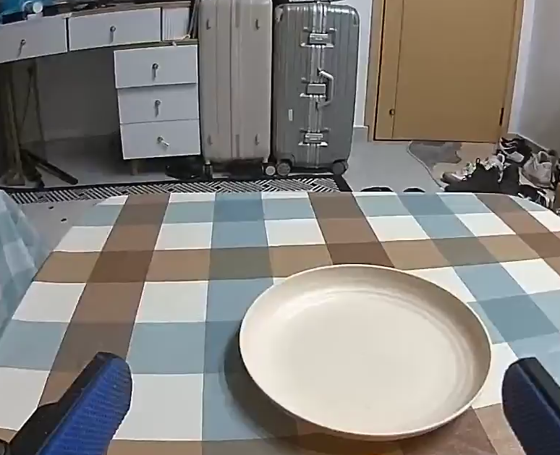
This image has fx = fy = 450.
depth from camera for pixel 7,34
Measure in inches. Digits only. 68.5
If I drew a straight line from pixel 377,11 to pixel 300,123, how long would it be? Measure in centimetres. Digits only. 114.1
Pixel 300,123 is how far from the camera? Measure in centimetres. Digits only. 222.1
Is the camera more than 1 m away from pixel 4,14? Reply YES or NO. YES
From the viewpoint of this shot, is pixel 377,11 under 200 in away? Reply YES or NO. YES
